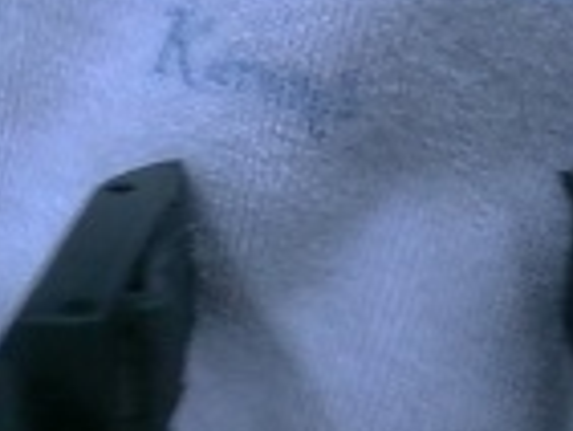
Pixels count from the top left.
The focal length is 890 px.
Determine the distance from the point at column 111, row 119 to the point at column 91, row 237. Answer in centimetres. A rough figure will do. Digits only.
3
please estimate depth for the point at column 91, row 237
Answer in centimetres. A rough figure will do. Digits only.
8
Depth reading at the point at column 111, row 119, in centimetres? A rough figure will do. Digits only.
11
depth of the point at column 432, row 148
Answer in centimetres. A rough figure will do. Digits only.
10
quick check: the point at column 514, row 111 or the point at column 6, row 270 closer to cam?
point at column 514, row 111
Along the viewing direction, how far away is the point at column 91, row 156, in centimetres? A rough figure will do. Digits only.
11
